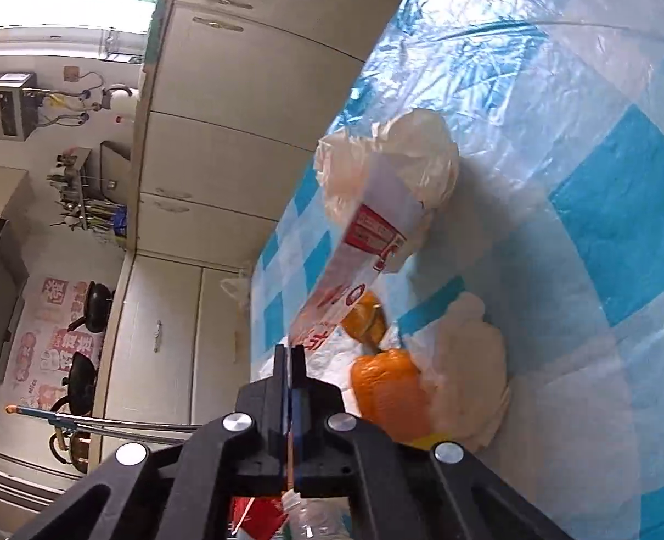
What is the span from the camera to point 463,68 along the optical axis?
0.154 meters

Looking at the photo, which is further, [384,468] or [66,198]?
[66,198]

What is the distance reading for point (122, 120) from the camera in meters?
1.352

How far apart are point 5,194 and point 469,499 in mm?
2285

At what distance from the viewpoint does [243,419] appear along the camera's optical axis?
3.17 inches

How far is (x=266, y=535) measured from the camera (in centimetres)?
15.3

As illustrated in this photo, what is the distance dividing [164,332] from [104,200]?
940 mm

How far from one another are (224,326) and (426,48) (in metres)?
1.411

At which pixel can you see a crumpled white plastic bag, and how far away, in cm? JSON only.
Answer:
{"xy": [400, 164], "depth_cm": 12.9}

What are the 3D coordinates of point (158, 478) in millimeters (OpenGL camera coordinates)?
(-40, -50, -62)

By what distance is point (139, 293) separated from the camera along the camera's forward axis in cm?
130.9

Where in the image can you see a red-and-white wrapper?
(361, 263)

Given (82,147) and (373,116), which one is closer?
(373,116)

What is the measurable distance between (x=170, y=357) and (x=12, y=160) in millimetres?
1656

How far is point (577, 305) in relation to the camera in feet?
0.304

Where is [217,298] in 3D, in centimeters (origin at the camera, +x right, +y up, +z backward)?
(-52.5, -13.0, -149.0)

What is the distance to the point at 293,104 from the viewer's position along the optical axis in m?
0.991

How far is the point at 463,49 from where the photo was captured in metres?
0.153

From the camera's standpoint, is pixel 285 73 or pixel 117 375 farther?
pixel 117 375
